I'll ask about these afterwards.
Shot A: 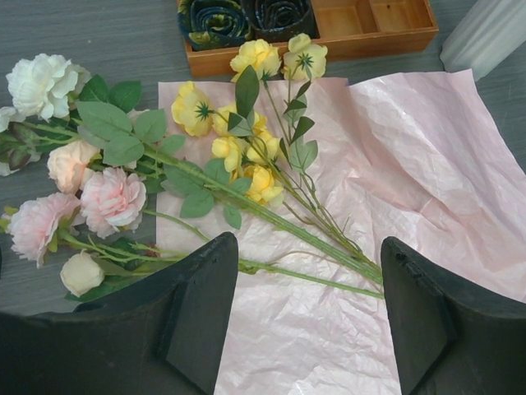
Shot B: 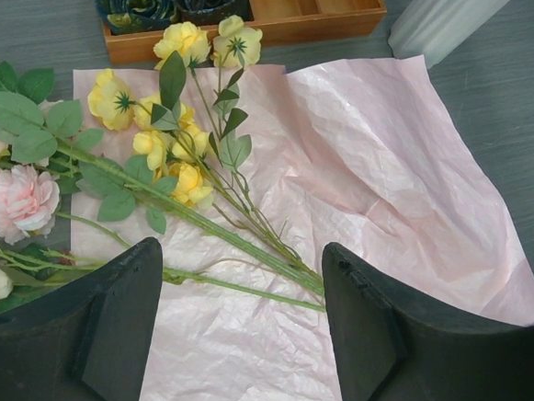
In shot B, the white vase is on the right.
